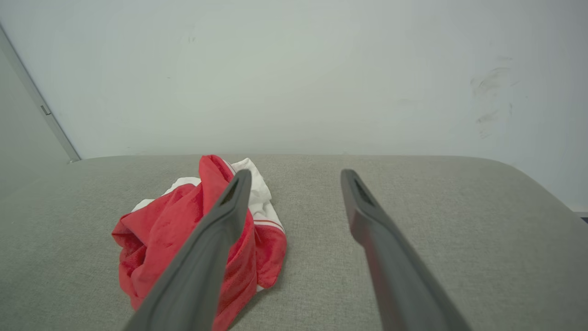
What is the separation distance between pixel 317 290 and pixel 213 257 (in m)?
0.199

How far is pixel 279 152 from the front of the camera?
0.699 meters

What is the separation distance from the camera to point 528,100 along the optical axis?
51.2cm

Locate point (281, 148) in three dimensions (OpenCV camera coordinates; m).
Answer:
(-0.034, -0.045, 0.689)

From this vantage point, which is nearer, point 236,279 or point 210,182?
point 236,279

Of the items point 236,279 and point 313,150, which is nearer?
point 236,279

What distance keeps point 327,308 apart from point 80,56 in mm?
925

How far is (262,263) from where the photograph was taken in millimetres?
230

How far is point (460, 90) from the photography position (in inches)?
20.82

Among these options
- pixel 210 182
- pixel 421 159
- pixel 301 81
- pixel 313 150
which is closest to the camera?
pixel 210 182

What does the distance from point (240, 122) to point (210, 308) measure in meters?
0.640

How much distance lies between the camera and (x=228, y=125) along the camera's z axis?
2.231 feet

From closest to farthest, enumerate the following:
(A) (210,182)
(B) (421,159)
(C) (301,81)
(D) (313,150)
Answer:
1. (A) (210,182)
2. (B) (421,159)
3. (C) (301,81)
4. (D) (313,150)

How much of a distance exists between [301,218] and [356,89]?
1.295 ft

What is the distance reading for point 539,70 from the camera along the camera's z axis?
477mm

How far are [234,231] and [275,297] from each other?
0.599ft

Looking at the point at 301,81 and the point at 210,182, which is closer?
the point at 210,182

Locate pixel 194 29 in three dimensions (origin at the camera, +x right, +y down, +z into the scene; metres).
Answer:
(-0.249, -0.338, 0.559)

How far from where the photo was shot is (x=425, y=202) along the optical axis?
328 mm

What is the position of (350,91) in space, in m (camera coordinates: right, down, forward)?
(0.147, -0.183, 0.572)

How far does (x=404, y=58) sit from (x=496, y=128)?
0.308m

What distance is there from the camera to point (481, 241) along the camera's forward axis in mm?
265

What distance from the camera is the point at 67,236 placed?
0.319m
